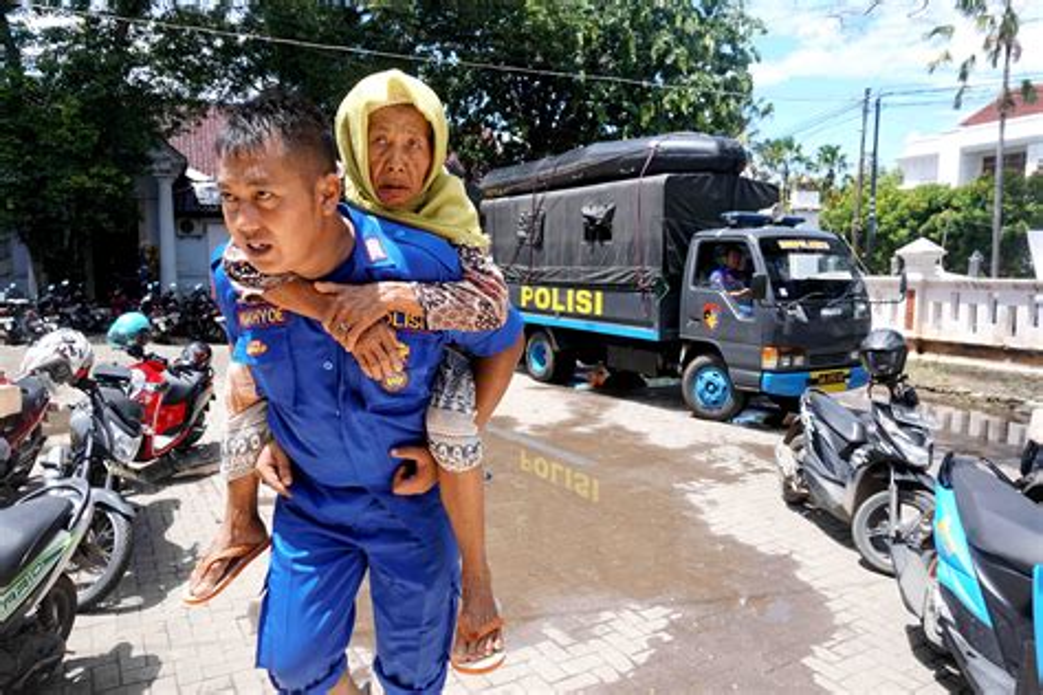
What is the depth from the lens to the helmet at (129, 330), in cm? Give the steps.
Edge pixels: (107, 330), (151, 330)
Actual size parallel to the image plane: about 28.1 cm
Apparent size = 151 - 107 = 44 px
Focal length: about 740 px
Distance from the camera = focal length * actual size / apparent size = 740 * 28.1 / 44 = 472.6 cm
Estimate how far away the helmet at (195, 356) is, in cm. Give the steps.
Edge pixels: (175, 360), (211, 360)
Actual size parallel to the image plane: about 26.8 cm
Apparent size = 211 - 175 = 36 px
Distance from the camera = focal length * actual size / apparent size = 740 * 26.8 / 36 = 550.9 cm
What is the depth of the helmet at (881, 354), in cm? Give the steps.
Edge pixels: (883, 327), (883, 381)
Actual size parallel to the image plane: about 30.1 cm
Apparent size = 381 - 327 = 54 px
Distance from the camera = focal length * actual size / apparent size = 740 * 30.1 / 54 = 412.5 cm
